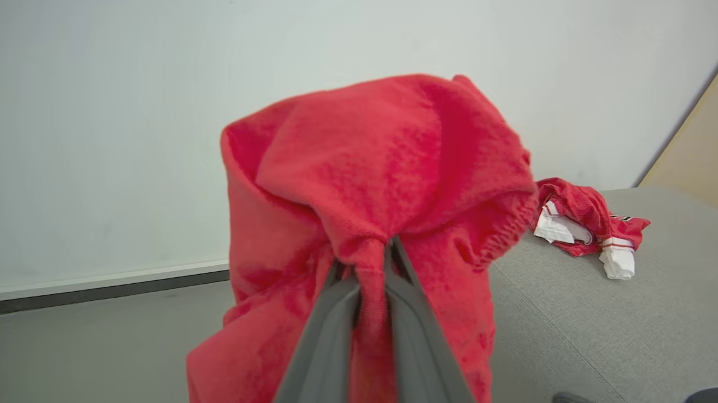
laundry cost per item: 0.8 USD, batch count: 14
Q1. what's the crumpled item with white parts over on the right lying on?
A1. It's lying on a flat grey surface.

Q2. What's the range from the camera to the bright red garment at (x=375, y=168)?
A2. 9.5 cm

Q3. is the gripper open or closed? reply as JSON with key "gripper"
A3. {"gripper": "closed"}

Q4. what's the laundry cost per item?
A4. 0.8 USD

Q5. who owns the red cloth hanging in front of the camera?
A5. can't tell from the photo

